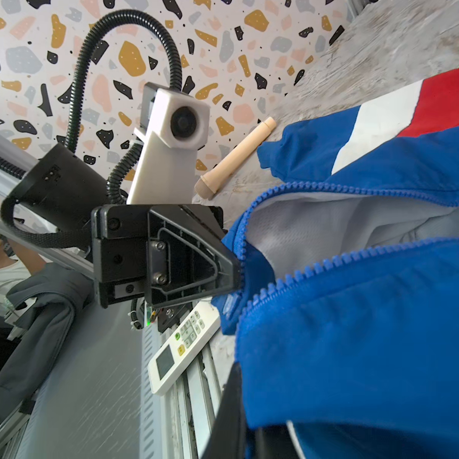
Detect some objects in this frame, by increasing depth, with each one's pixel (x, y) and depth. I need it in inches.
- white remote control: [175, 355]; 13.1 in
- wooden rolling pin: [209, 184]; 22.9 in

